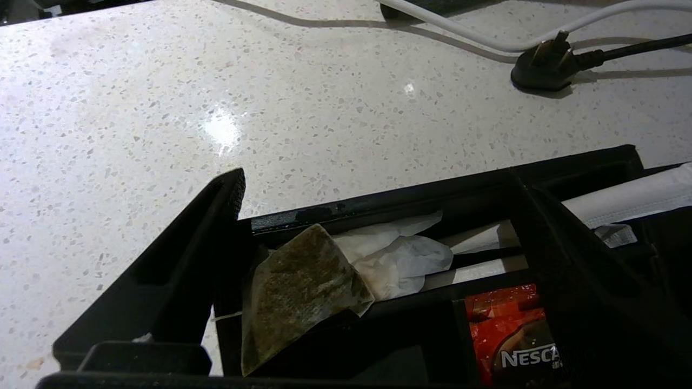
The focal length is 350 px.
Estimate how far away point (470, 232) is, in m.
0.141
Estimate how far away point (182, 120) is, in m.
0.233
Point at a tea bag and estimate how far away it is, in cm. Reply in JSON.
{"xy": [306, 285], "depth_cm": 10.1}
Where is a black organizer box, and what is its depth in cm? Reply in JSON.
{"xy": [613, 297], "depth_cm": 7.3}
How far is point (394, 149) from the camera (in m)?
0.230
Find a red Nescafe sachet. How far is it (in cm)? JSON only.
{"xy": [517, 355], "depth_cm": 14.3}
